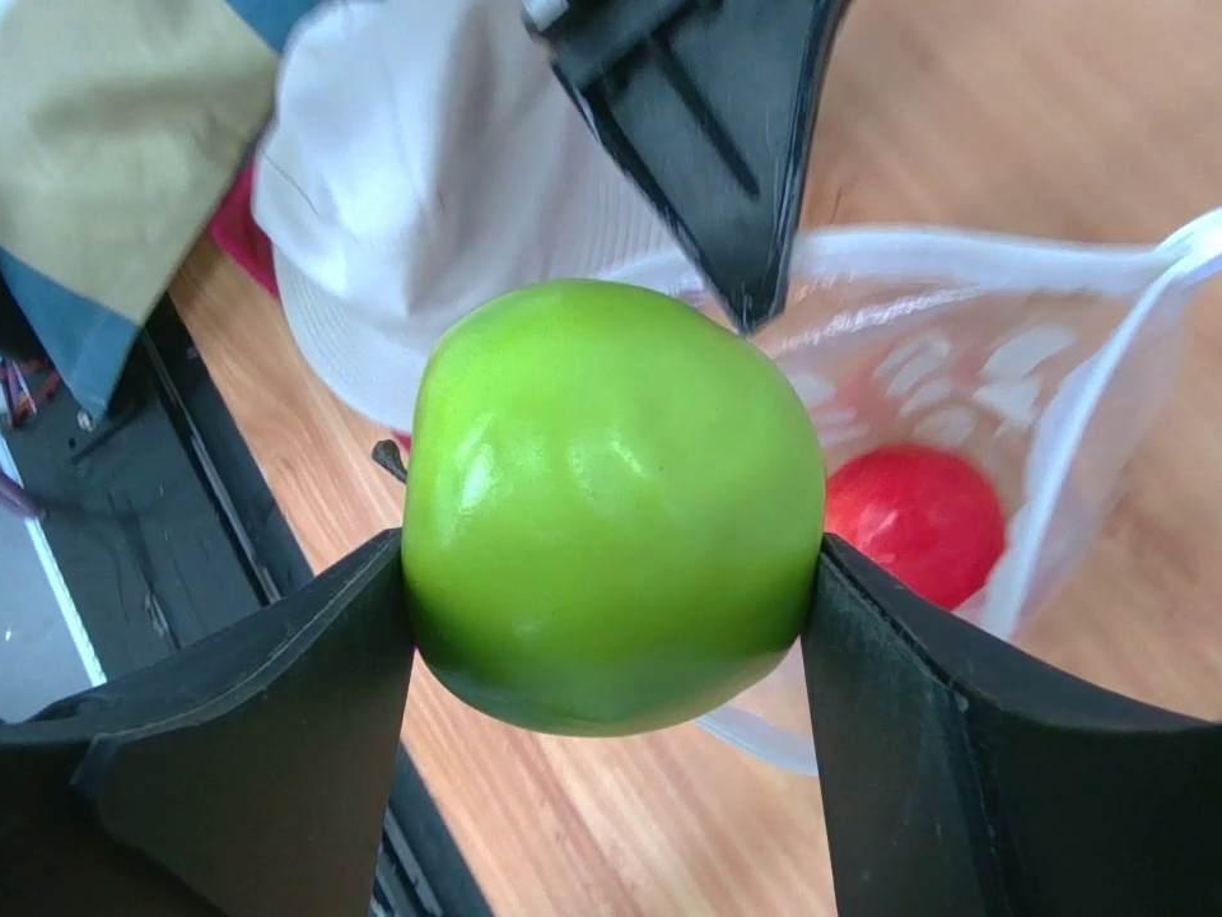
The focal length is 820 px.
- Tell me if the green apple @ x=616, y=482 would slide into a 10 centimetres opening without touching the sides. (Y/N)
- Y
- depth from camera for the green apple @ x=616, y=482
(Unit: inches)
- 4 inches
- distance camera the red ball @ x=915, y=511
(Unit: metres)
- 0.34 metres
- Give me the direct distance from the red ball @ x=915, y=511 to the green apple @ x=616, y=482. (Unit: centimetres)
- 26 centimetres
